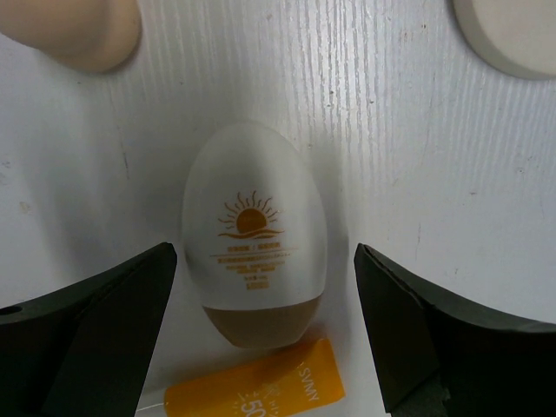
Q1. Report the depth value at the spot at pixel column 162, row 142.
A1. 5.7 in

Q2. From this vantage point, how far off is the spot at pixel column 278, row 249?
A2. 5.4 in

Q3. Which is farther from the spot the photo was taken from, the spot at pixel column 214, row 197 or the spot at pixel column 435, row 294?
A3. the spot at pixel column 214, row 197

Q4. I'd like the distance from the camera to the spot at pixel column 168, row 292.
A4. 5.7 in

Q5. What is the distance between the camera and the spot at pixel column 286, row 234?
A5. 5.4 in

